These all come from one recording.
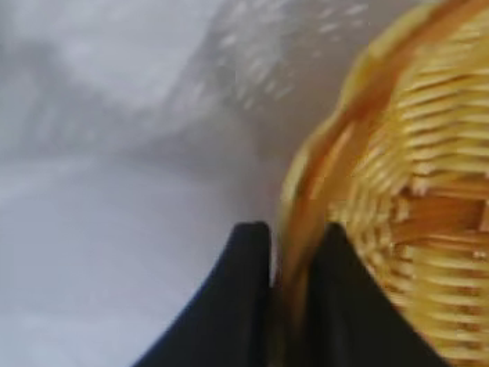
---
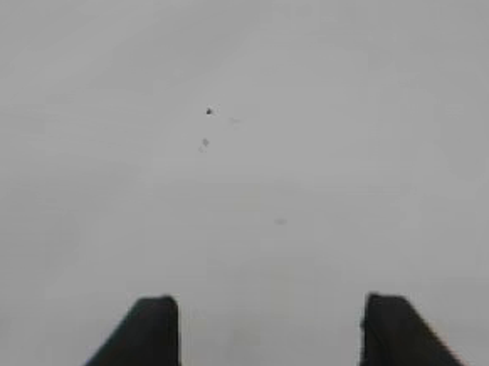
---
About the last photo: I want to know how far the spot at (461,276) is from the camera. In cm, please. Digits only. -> 39.6
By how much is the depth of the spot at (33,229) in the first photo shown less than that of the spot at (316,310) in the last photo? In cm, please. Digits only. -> 21.7
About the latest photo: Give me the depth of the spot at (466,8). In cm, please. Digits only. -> 49.0
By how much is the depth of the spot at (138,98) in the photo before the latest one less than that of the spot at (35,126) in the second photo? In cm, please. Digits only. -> 28.5
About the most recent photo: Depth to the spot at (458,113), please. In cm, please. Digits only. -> 44.9
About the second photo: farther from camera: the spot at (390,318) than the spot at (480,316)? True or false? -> False
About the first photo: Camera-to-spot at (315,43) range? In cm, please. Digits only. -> 19.4
